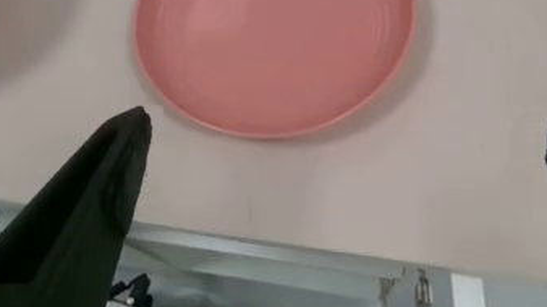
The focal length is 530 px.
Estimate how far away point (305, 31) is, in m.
0.340
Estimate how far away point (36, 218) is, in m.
0.092
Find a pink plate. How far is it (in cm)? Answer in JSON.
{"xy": [277, 8], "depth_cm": 34.7}
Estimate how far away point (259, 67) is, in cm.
33.2
